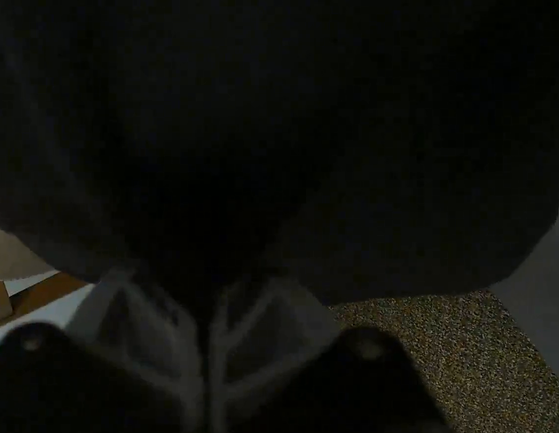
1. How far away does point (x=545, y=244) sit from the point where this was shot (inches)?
19.3 in
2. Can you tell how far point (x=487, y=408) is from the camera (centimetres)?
77.8 cm
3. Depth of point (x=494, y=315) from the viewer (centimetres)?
69.6 cm
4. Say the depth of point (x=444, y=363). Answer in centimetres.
80.7 cm
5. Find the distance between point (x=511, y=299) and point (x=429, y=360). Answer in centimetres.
31.1 cm
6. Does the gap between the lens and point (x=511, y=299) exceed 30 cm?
yes
